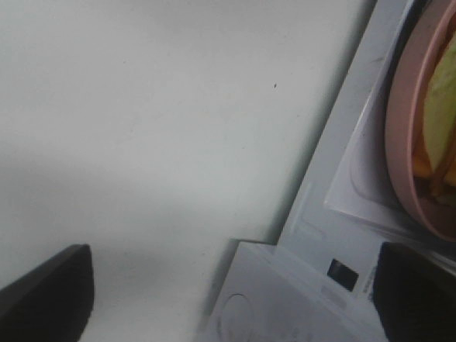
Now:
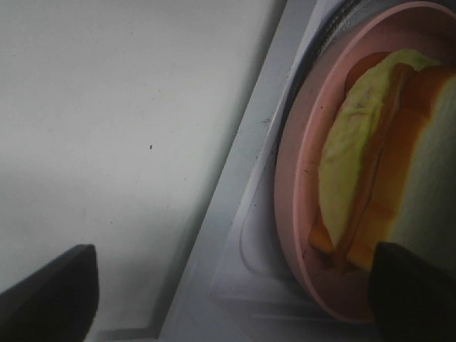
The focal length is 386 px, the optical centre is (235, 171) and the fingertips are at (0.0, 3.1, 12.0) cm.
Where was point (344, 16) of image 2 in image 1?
out of view
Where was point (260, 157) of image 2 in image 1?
[372, 90]
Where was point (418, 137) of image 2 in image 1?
out of view
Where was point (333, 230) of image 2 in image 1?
[433, 156]
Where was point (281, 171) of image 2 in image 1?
[396, 98]
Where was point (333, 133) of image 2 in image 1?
[439, 68]
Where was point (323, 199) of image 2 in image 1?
[426, 129]
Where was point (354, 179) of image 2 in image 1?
[454, 110]
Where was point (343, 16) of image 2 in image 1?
out of view
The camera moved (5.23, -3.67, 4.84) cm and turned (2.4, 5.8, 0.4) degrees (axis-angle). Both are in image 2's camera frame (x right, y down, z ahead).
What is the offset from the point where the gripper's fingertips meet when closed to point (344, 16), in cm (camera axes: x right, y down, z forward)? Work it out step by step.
Same point in image 1: out of view, so can't triangulate
Depth ≈ 24.0 cm
Right of the camera ≈ 6.7 cm
Down from the camera ≈ -9.5 cm
From the fingertips = (right, down, depth) - fingertips = (6.7, -9.5, 24.0) - (0.0, 3.1, 12.0) = (6.7, -12.6, 12.0) cm
If I closed now, would that point be between the fingertips? no
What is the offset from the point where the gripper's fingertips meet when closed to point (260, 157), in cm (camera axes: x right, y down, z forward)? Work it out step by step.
Same point in image 1: (372, 90)
Lens distortion: small
Corrected for the turn = (372, 90) rotated by (-2.4, -5.8, -0.4) degrees = (328, 108)
Parallax in x = 328 - 260 = 68 px
Pixels from centre = 328 - 235 = 93 px
Depth = (focal length * move right - pixels from centre * move ahead) / parallax = (386 * 5.23 - 93 * 4.84) / 68 = (2018.78 - 450.12) / 68 = 1568.66 / 68 = 23.1 cm
Right of the camera = (x - centre x) * depth / focal length = (260 - 235) * 23.1 / 386 = 1.5 cm
Down from the camera = (y - centre y) * depth / focal length = (157 - 171) * 23.1 / 386 = -0.8 cm
From the fingertips = (right, down, depth) - fingertips = (1.5, -0.8, 23.1) - (0.0, 3.1, 12.0) = (1.5, -3.9, 11.1) cm
If I closed now, would that point be between the fingertips? no
